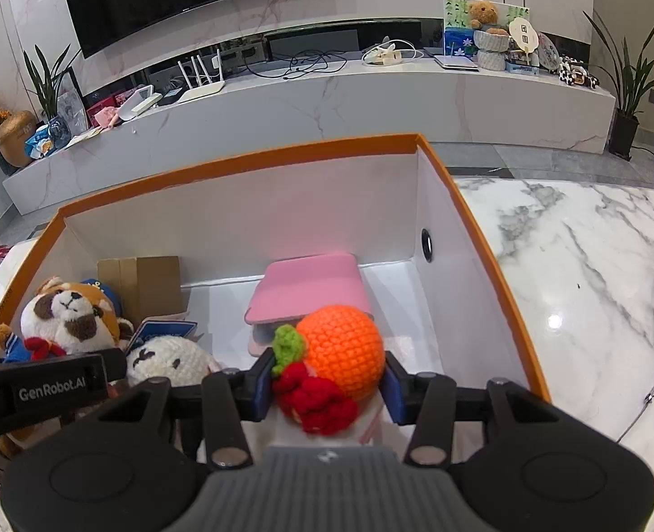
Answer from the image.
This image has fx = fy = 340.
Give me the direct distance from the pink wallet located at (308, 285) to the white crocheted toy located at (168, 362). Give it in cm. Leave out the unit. 10.2
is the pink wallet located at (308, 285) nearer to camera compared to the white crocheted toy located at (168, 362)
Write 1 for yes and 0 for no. 0
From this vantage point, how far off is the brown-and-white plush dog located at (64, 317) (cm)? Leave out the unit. 14.4
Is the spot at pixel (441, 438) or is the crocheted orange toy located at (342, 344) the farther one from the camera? crocheted orange toy located at (342, 344)
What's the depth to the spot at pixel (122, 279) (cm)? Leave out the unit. 21.0
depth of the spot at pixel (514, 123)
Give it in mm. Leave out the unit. 1147
